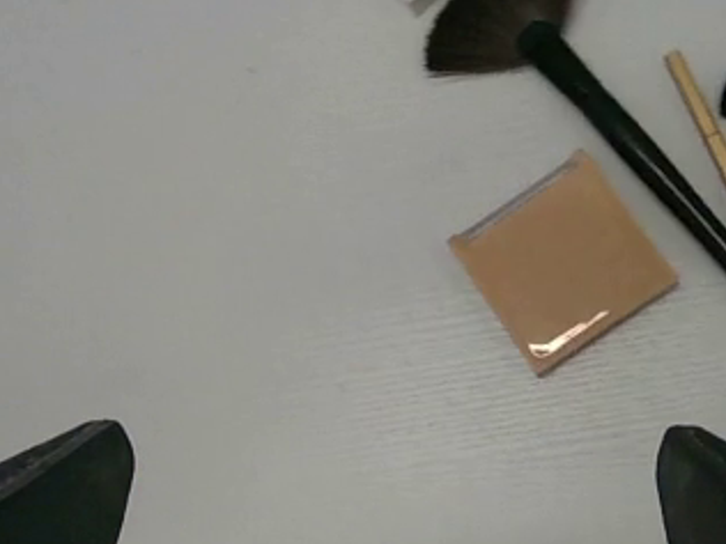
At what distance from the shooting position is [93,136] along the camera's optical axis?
0.437 metres

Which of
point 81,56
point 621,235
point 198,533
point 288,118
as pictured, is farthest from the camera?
point 81,56

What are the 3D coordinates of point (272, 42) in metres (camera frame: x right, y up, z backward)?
(-0.041, 0.104, -0.421)

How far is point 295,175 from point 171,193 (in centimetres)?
6.0

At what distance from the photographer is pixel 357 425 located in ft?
1.208

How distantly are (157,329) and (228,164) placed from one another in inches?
3.17

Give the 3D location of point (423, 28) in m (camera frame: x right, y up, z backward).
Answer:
(0.027, 0.106, -0.401)

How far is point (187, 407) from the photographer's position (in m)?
0.392

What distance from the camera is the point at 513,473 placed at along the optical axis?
0.346 metres

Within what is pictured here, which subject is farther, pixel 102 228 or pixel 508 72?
pixel 102 228

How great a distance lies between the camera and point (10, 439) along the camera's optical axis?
0.413m

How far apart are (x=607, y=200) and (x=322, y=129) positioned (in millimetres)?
130

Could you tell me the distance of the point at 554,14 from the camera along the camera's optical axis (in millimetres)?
377

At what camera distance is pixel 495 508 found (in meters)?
0.345

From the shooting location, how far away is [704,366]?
0.335 meters

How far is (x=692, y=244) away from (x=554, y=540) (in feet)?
0.420

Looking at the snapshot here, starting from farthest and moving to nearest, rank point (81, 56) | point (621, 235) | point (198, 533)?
point (81, 56) → point (198, 533) → point (621, 235)

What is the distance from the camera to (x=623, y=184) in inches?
14.13

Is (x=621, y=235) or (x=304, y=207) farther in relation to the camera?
(x=304, y=207)

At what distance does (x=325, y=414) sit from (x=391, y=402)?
0.029 metres

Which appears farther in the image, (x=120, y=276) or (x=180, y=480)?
(x=120, y=276)

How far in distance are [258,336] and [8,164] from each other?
15.9 cm

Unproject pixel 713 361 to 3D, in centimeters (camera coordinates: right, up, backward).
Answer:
(13.5, -3.4, -33.4)
